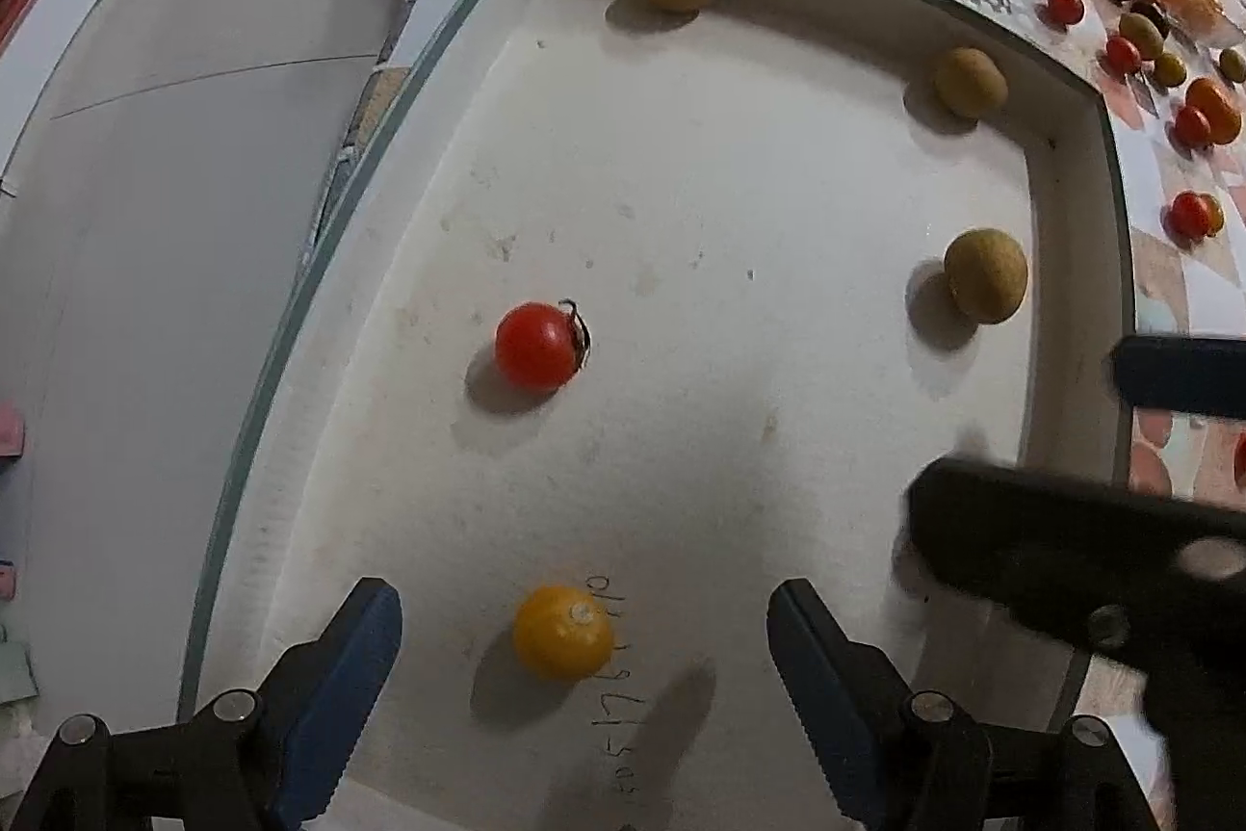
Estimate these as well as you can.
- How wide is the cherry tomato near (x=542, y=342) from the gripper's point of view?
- ~2.2 cm.
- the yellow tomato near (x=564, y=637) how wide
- ~2.2 cm.
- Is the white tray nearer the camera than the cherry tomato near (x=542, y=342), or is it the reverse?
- The cherry tomato.
